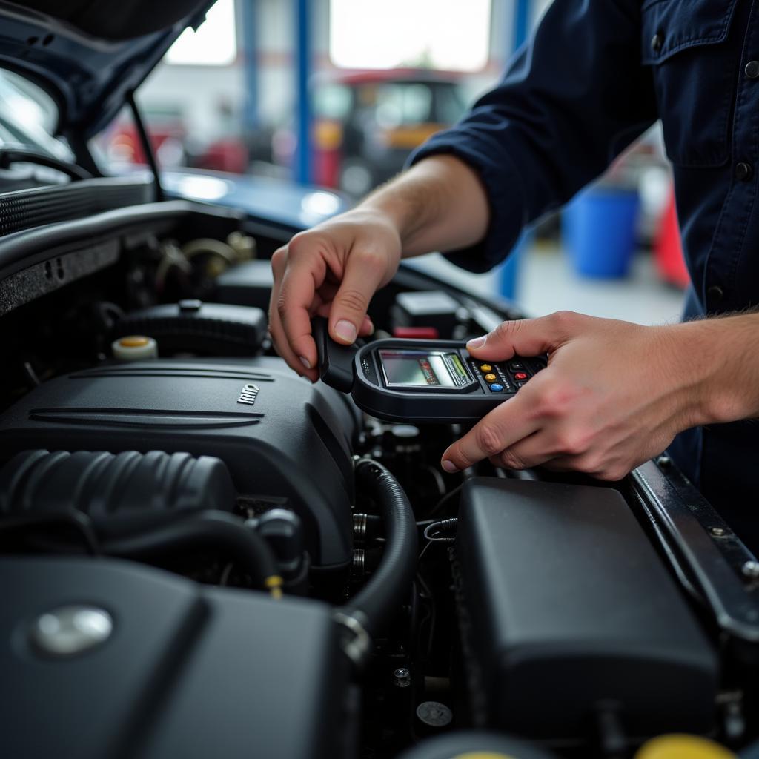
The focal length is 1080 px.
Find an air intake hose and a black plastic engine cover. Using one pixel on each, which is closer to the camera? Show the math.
Air intake hose: pixel (389, 568), depth ≈ 117.9 cm
Black plastic engine cover: pixel (574, 614), depth ≈ 101.2 cm
Compare the depths: 101.2 < 117.9
Answer: black plastic engine cover
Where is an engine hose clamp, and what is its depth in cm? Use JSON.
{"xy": [356, 637], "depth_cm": 106.9}
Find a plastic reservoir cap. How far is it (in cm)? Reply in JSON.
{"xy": [134, 347], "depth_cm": 157.8}
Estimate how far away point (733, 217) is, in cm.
162.0
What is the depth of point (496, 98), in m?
1.995
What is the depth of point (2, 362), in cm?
159.1
